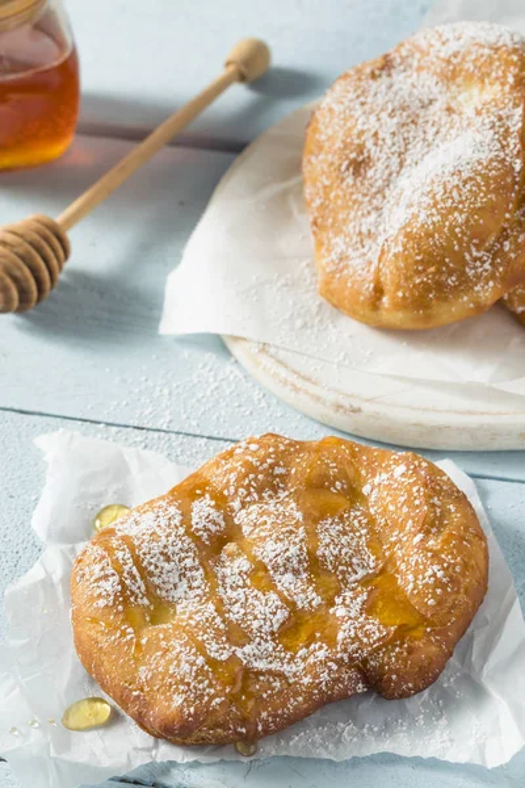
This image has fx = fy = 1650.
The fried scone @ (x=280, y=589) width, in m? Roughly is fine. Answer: That'd be about 0.09 m.
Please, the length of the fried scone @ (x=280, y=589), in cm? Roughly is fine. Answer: I'd put the fried scone @ (x=280, y=589) at 14 cm.
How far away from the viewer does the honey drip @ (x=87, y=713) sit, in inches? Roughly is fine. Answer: It's 22 in away.
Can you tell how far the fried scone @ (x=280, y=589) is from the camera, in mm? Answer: I'd say 548 mm.
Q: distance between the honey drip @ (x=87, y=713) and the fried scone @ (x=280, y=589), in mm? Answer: I'd say 76 mm.
